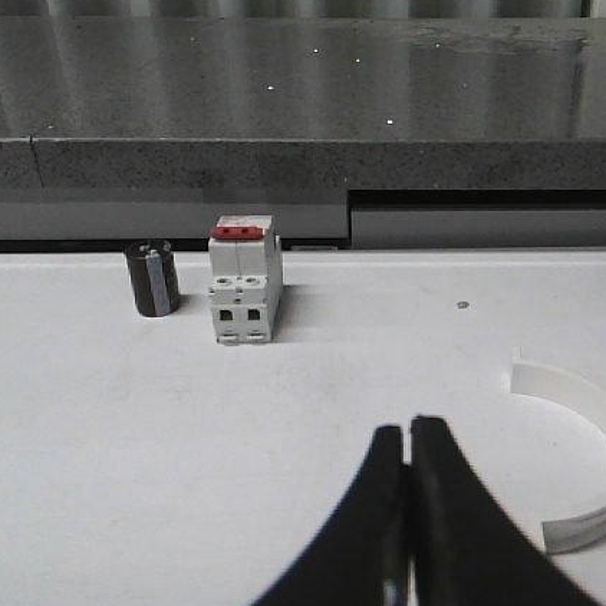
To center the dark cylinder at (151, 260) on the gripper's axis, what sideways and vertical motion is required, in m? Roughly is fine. left 0.17 metres / down 0.08 metres
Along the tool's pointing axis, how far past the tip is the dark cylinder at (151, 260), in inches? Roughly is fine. approx. 14 inches
